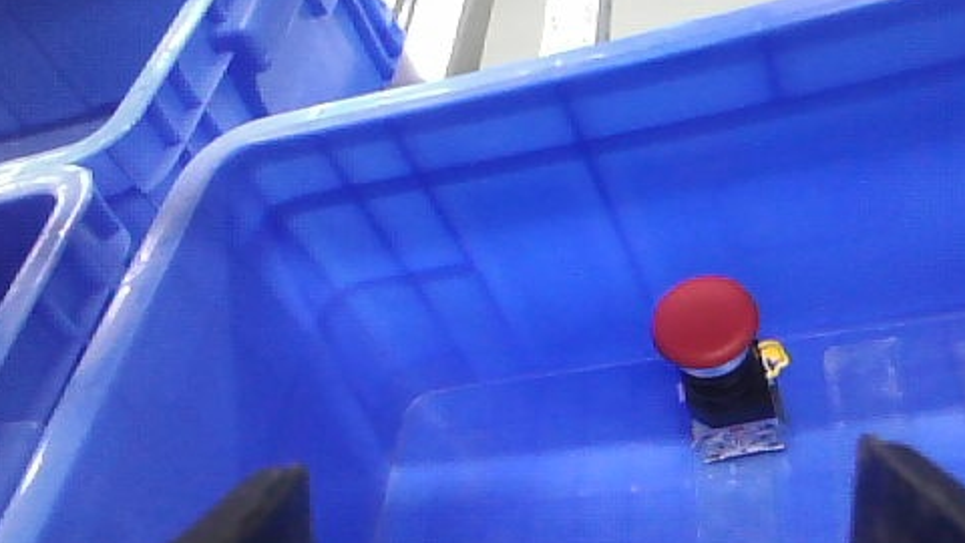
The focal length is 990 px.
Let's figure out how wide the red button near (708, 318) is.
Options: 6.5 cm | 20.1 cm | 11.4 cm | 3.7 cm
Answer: 3.7 cm
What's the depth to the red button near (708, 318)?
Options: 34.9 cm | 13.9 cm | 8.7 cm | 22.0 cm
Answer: 34.9 cm
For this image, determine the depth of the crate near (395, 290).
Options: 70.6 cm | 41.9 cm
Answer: 41.9 cm
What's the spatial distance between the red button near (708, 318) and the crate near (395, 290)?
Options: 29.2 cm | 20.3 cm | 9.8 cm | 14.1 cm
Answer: 14.1 cm
